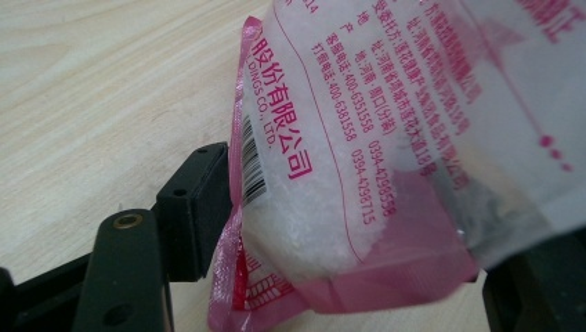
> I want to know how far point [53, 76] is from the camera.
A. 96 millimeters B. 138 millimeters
B
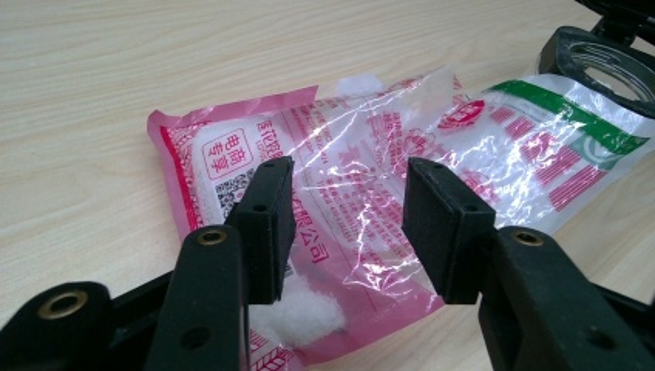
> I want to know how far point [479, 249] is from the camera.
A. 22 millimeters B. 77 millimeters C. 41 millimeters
B
